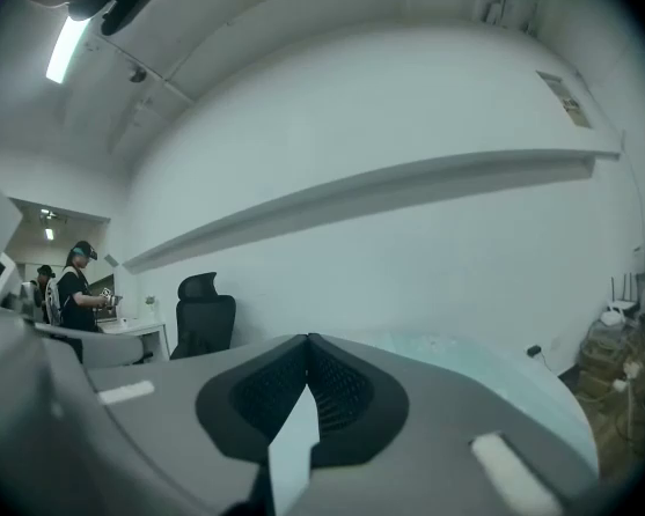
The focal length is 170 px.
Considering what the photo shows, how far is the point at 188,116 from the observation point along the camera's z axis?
1.272 m

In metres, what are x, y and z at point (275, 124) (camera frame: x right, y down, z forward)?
(-0.294, -0.859, 0.928)

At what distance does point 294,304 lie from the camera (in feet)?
3.245

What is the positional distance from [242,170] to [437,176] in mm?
1154

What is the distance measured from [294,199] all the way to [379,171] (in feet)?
1.552

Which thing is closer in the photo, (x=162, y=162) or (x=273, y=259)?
(x=273, y=259)

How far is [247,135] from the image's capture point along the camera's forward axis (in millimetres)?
983

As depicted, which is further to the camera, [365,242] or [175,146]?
[175,146]

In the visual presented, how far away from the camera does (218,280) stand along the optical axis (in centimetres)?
117.1

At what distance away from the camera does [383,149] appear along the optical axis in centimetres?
74.8

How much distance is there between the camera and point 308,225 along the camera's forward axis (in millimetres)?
1000

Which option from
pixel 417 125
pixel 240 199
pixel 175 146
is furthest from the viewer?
pixel 175 146

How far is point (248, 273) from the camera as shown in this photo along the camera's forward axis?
109.6 centimetres

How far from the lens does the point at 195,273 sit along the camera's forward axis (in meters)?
1.256

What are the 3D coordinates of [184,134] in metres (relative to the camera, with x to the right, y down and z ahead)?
(-1.388, -1.258, 1.242)

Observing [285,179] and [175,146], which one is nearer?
[285,179]

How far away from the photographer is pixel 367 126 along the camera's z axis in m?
0.772

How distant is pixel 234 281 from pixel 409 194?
1.218 m

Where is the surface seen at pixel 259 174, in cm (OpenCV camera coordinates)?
(-36.5, -49.6, 92.9)

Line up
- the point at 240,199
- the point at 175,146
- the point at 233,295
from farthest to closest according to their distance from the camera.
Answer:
the point at 175,146 > the point at 233,295 > the point at 240,199

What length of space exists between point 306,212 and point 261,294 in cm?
58.5

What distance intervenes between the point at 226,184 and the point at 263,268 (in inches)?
24.27

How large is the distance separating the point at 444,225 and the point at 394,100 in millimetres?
742
